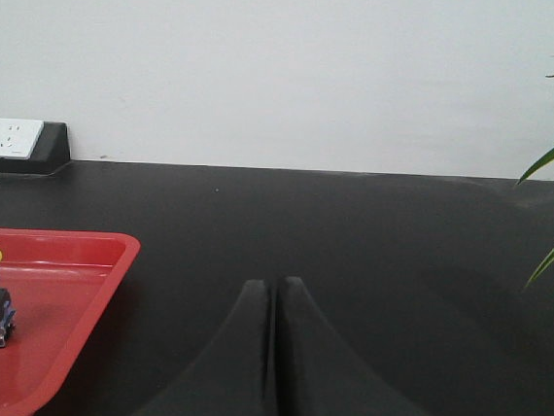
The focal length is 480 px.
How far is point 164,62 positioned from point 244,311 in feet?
2.592

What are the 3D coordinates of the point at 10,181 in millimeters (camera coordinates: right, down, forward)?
(-421, -42, 761)

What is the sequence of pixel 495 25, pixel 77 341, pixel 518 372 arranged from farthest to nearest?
pixel 495 25 → pixel 518 372 → pixel 77 341

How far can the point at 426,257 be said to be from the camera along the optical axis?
1.910ft

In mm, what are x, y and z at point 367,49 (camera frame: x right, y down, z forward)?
(153, -268, 810)

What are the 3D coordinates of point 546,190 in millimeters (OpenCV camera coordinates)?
(452, -29, 819)

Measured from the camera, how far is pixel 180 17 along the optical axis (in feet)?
2.587

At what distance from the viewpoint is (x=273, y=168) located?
88.6cm

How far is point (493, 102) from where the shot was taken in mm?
848

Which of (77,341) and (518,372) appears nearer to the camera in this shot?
(77,341)

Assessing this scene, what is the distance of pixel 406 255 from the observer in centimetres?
58.5

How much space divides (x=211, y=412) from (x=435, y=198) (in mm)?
748

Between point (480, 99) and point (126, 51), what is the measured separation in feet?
2.018

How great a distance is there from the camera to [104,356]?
1.283 feet

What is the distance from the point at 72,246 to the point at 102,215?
144mm

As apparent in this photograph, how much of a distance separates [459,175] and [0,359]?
2.543 feet

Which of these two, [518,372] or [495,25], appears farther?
[495,25]

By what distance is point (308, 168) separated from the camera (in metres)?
0.889

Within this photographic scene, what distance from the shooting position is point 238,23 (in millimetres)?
792

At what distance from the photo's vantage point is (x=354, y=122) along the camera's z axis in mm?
861

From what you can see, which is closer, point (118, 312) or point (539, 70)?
point (118, 312)

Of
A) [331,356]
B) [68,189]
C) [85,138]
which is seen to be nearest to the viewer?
[331,356]

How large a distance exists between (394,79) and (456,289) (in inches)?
17.34
